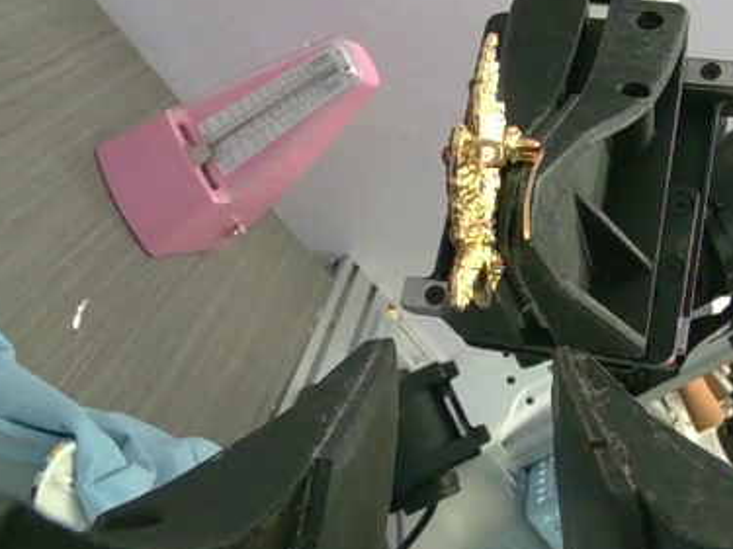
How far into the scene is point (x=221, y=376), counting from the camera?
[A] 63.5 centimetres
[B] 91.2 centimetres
A
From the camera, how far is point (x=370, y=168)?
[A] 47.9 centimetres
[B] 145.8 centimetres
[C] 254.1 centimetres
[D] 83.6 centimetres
D
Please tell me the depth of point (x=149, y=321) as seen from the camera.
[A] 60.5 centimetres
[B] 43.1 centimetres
A
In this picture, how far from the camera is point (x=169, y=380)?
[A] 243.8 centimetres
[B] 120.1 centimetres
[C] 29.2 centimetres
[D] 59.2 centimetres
D
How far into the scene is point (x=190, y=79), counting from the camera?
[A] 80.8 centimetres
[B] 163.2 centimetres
A
